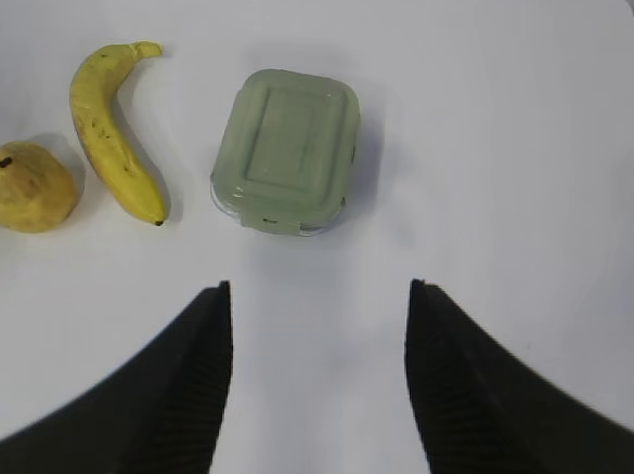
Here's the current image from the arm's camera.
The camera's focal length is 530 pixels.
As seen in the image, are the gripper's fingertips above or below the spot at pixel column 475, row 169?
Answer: The gripper's fingertips appear below the spot at pixel column 475, row 169 in the image.
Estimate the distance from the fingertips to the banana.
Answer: My estimate: 37.7 cm.
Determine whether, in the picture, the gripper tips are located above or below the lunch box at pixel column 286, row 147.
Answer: The gripper tips appear below the lunch box at pixel column 286, row 147 in the picture.
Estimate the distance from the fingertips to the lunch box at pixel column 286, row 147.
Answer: My estimate: 30.5 cm.
